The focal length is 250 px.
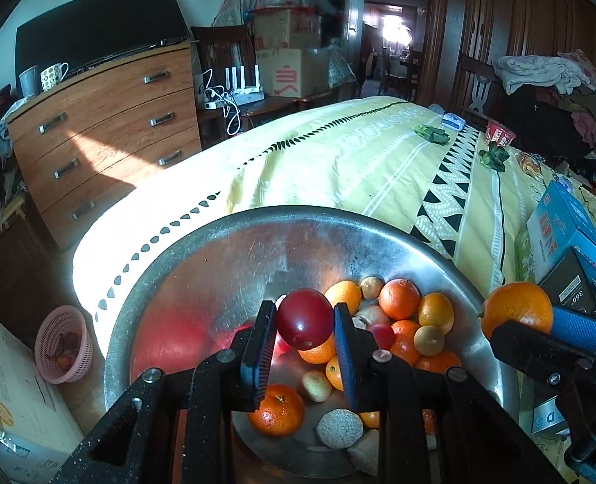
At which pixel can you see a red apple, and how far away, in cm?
(303, 319), 10.4 cm

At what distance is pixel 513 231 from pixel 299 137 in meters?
0.495

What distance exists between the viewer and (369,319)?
0.208 m

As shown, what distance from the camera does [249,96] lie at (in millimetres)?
1212

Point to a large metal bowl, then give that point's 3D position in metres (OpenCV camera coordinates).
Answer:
[210, 259], at (-0.067, 0.013, 0.186)

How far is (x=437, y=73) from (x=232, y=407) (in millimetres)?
2203

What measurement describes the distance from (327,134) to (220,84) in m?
1.040

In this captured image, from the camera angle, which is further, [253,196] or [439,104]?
[439,104]

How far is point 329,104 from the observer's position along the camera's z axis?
168.7cm

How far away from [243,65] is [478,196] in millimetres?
1489

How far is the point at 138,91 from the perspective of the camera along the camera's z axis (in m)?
0.660

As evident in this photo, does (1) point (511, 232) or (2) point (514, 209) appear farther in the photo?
(2) point (514, 209)

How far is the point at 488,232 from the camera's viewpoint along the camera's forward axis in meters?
0.339

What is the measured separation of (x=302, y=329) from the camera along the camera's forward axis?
10.3 centimetres

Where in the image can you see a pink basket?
(64,349)

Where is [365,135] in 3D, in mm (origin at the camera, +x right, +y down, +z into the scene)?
(169, -270, 580)

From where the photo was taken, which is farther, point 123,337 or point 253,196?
point 253,196

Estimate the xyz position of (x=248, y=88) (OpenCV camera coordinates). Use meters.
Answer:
(-0.282, -0.855, 1.200)

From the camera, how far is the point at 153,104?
0.744 metres

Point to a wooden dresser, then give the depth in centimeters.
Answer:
(103, 136), 63.6 centimeters

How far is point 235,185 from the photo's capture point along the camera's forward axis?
356 millimetres
